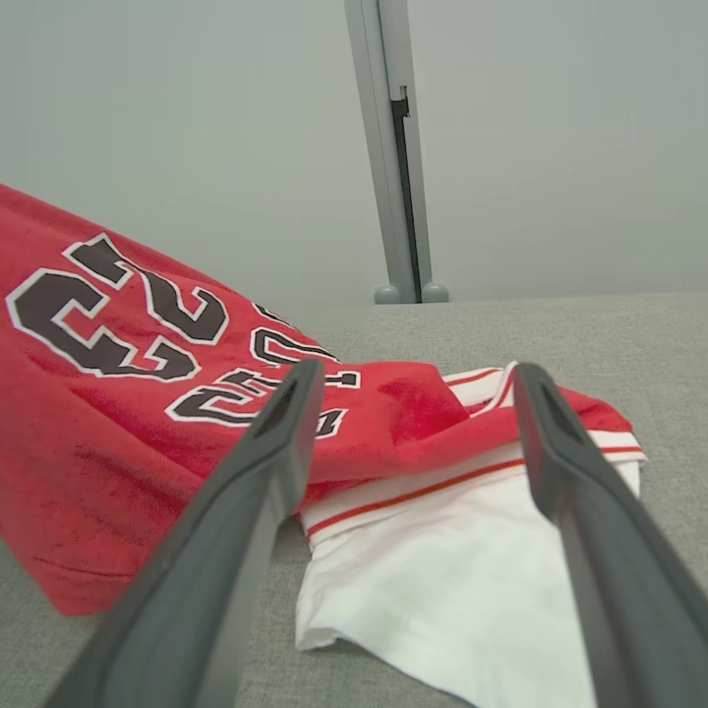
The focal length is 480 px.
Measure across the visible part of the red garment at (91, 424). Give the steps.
Real span ≈ 16.0 cm
Edge pixels: (29, 572), (163, 256)
Apparent span = √((163 − 29)² + (572 − 256)²) = 343 px
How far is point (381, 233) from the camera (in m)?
0.669
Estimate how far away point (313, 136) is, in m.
0.605
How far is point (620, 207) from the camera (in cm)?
61.4
